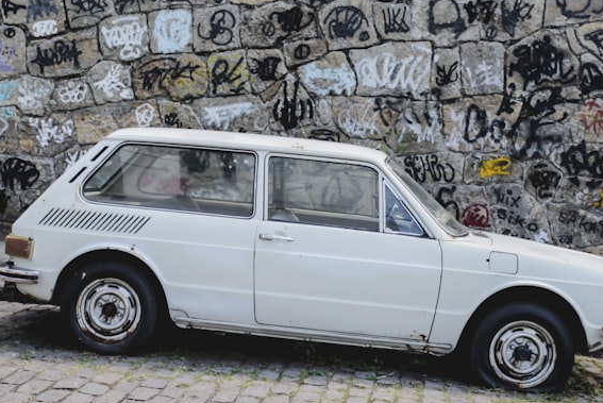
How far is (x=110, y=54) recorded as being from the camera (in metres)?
8.60

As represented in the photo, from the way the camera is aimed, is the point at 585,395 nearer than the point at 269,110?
Yes

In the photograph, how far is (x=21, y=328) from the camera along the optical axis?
20.2 feet

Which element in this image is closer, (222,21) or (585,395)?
(585,395)

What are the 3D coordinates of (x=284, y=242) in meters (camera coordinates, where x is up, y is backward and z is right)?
(-0.27, -5.41, -0.11)

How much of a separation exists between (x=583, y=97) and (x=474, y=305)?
3705 millimetres

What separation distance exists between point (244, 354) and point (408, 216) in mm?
1550

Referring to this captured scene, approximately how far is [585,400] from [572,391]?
0.55 feet

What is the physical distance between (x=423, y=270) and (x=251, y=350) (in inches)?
57.7

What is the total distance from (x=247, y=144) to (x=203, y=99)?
10.1ft

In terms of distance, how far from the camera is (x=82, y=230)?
18.2 ft

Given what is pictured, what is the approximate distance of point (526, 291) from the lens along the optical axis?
5.42 m

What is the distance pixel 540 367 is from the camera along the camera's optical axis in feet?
17.7

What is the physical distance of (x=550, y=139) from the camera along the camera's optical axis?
8.21 m

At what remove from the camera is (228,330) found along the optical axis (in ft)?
18.2

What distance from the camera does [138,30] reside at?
28.0 feet

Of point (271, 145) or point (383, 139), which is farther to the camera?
point (383, 139)

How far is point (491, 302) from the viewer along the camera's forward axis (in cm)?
543

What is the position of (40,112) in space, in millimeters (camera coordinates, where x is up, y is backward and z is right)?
(961, -8726, -2794)

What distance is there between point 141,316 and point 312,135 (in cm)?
351

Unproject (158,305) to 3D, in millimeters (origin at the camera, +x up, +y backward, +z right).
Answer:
(-703, -5578, -965)
